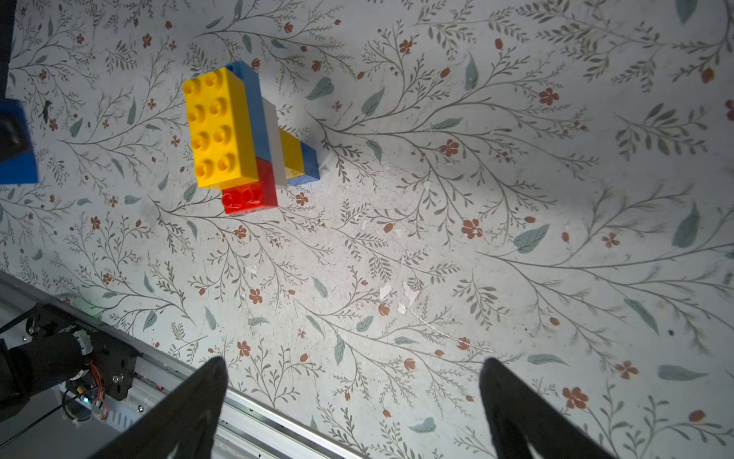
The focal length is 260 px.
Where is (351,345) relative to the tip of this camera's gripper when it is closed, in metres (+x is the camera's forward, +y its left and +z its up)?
(0.184, 0.005, -0.072)

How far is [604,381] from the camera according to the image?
0.732 feet

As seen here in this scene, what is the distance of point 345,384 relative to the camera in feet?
0.924

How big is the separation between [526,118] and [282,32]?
27.3 cm

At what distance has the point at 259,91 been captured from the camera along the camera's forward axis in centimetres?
18.6

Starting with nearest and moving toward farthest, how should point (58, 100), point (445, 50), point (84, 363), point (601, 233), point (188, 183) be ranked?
point (601, 233)
point (445, 50)
point (188, 183)
point (84, 363)
point (58, 100)

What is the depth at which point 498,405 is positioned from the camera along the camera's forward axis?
8.5 cm

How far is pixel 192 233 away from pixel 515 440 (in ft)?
1.187

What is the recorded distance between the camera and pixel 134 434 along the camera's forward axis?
2.44 inches

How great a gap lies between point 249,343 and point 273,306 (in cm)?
5.5

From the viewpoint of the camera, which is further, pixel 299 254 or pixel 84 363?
pixel 84 363

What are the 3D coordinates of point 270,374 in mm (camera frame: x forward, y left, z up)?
(304, 102, -165)

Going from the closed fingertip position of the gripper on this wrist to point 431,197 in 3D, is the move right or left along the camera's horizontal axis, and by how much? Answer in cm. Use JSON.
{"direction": "right", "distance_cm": 7.5}

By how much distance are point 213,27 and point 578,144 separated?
0.414m

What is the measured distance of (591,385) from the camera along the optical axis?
226mm

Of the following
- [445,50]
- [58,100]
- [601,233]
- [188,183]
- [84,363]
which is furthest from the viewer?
[58,100]

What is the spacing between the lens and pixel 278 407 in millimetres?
302

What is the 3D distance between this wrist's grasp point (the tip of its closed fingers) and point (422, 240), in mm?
181

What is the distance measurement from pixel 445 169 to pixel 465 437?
0.810 ft

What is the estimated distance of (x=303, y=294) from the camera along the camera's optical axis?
0.960ft

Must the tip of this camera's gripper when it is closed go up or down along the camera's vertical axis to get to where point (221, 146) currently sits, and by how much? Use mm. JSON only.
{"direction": "up", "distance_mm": 95}

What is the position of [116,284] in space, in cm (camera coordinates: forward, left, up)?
(36.2, 33.7, -7.9)

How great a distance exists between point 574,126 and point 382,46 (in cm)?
19.3

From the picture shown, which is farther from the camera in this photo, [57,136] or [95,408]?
[57,136]

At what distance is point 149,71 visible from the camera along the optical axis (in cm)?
34.1

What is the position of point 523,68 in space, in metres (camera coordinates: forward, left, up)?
(0.235, -0.153, 0.133)

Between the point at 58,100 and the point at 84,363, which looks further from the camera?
the point at 58,100
